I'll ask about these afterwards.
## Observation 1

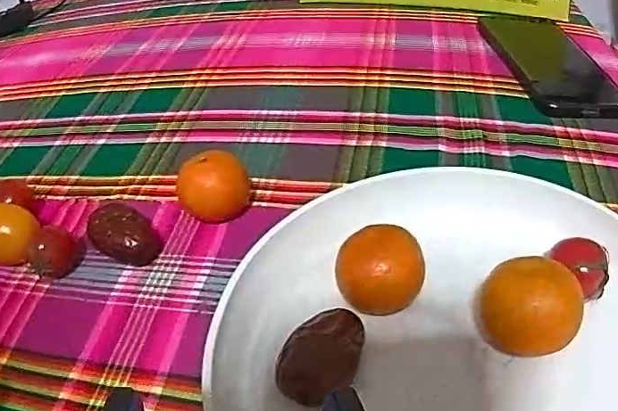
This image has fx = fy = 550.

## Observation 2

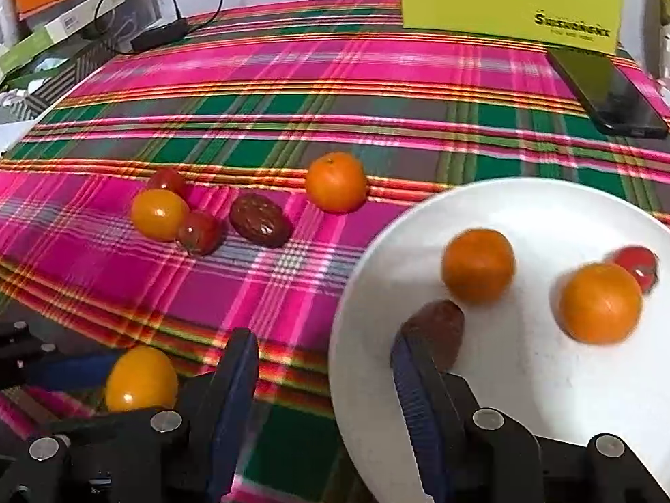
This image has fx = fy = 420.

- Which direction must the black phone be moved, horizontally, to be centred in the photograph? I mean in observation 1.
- Left
